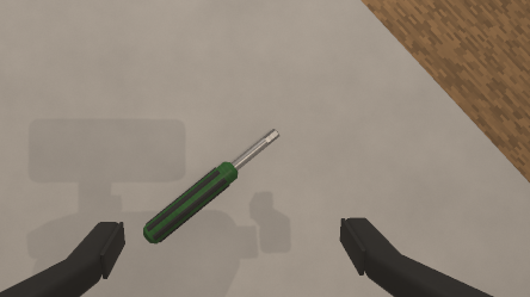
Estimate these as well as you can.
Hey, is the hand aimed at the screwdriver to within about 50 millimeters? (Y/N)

Y

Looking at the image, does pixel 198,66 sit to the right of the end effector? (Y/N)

N

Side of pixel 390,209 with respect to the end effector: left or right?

right

